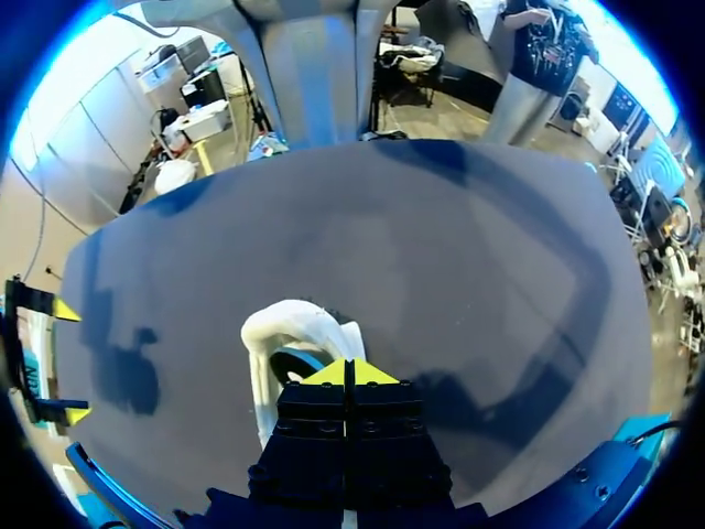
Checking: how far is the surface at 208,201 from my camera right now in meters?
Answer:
0.31
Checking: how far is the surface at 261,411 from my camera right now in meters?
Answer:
0.13
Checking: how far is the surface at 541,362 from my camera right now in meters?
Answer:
0.20
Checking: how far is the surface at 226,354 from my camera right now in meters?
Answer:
0.22
